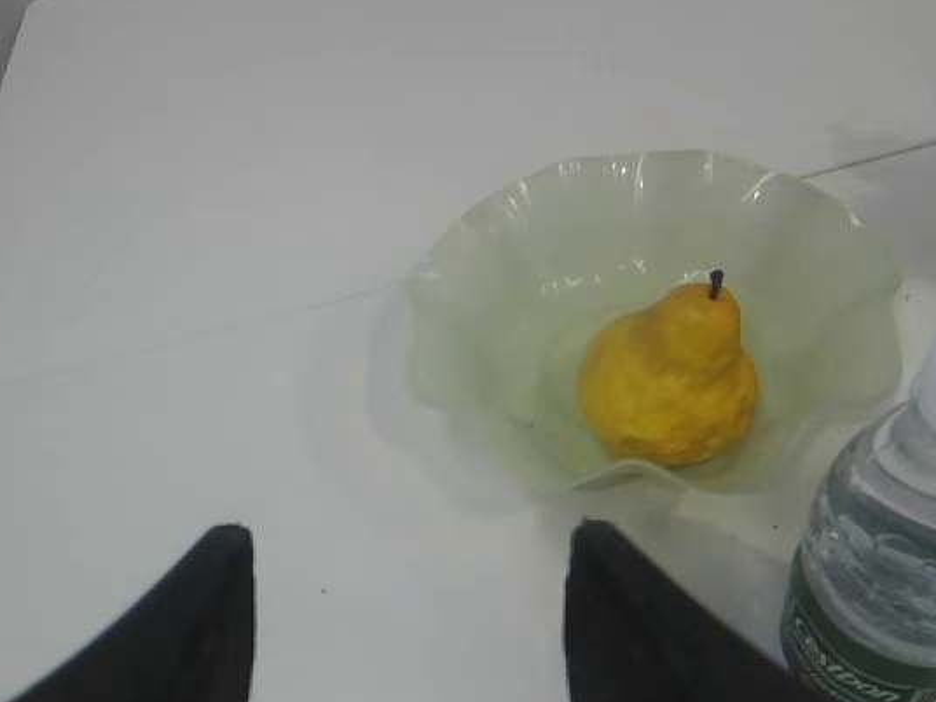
If each half of the frame held a separate inventory, which half's inventory, left or right, would contain the pear?
[1] right
[2] left
1
Would a small pan to the right move the pear closer to the edge of the picture?
[1] yes
[2] no
2
